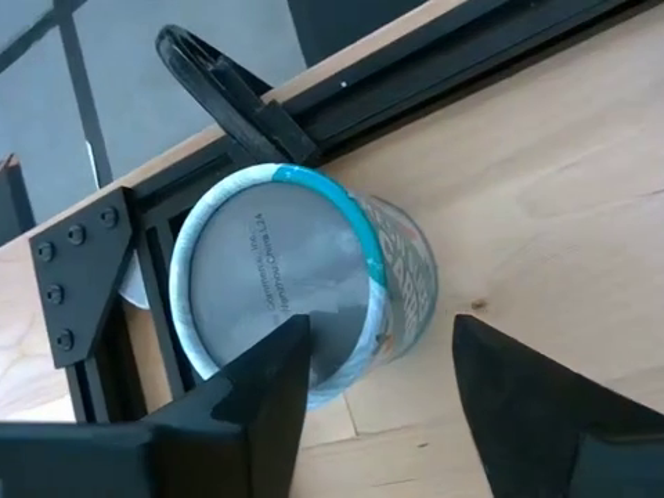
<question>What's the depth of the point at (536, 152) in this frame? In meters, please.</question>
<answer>0.145 m from the camera.</answer>
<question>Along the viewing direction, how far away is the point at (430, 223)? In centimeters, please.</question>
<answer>Roughly 15.7 cm.</answer>
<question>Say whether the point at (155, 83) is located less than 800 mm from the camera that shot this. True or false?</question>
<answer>False</answer>
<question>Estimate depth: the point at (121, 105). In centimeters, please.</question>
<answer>It's roughly 155.6 cm from the lens.</answer>
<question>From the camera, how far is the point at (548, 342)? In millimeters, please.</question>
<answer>The depth is 141 mm.</answer>
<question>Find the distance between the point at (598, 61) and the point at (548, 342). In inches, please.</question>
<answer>approx 3.5 in</answer>
